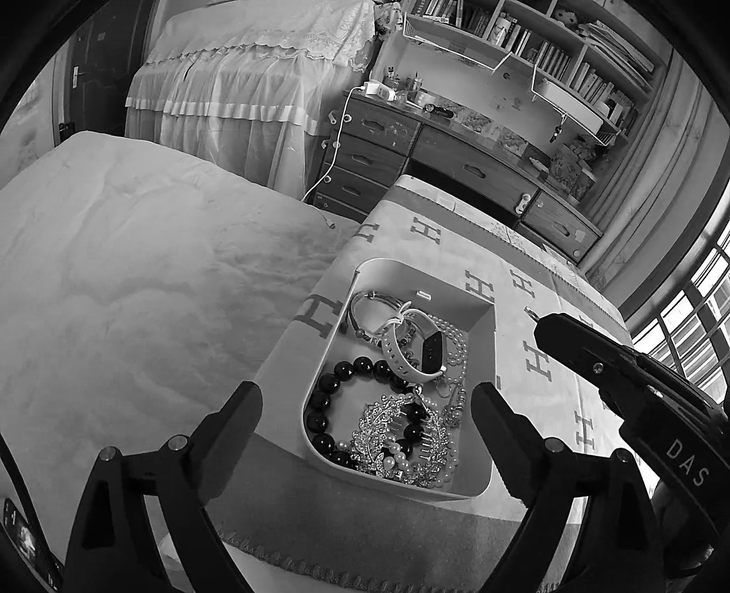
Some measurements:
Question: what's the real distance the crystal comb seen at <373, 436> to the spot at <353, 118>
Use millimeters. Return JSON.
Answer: {"result_mm": 1099}

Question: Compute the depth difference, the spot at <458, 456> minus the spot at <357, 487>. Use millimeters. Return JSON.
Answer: {"result_mm": 27}

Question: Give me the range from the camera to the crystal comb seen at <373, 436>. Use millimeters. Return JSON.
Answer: {"result_mm": 164}

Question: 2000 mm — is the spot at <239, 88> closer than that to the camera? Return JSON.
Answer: {"result": true}

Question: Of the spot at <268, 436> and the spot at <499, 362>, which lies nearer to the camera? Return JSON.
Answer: {"result": "spot at <268, 436>"}

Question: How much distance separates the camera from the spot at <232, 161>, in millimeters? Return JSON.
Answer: {"result_mm": 1097}

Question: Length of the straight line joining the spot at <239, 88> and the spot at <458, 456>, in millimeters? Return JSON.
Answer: {"result_mm": 1379}

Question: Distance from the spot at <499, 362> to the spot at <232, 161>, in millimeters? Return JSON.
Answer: {"result_mm": 1363}

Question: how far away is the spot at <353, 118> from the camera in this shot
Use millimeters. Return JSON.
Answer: {"result_mm": 899}

